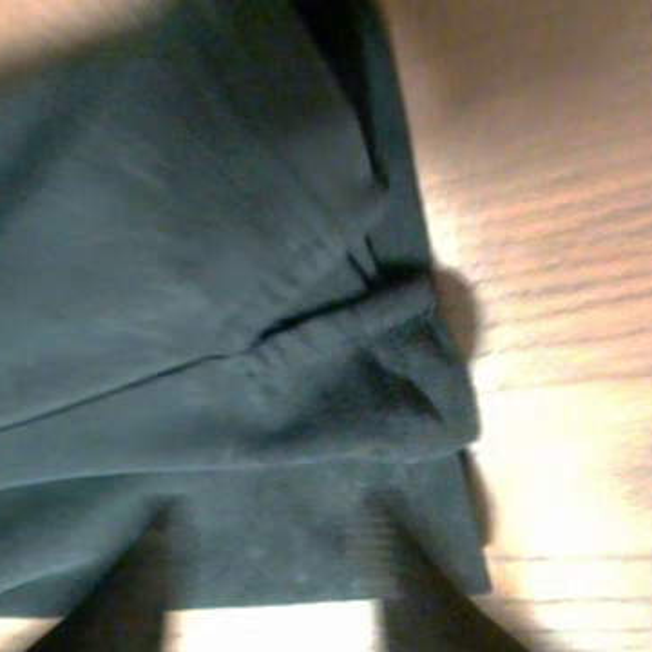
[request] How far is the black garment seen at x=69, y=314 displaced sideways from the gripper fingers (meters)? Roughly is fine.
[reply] Close to 0.05m left.
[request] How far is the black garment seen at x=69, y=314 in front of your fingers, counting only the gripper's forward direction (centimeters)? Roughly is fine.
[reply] It's 7cm.
